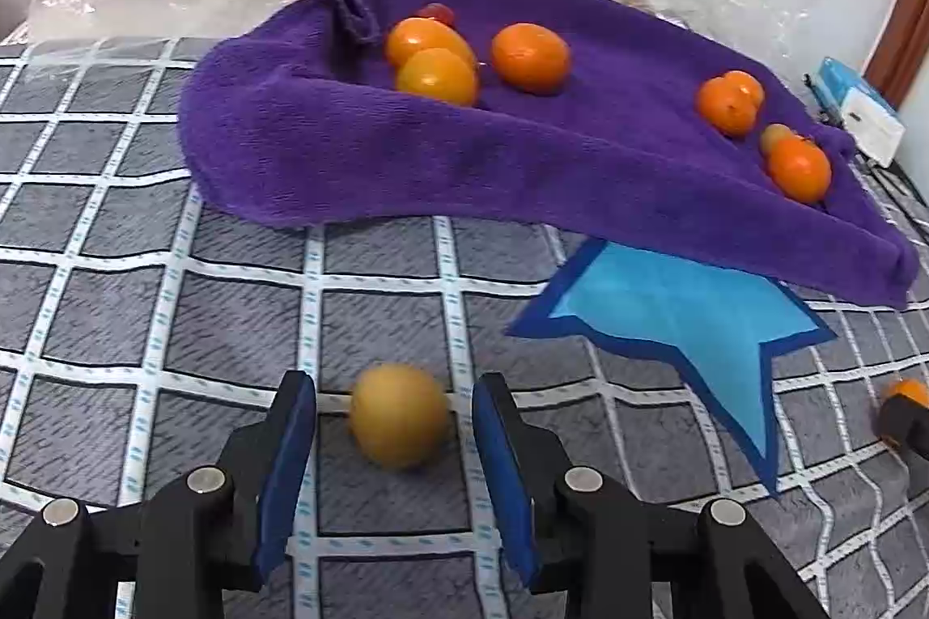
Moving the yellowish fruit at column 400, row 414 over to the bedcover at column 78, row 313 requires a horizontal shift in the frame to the left.
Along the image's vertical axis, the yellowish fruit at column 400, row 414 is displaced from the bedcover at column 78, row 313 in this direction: down.
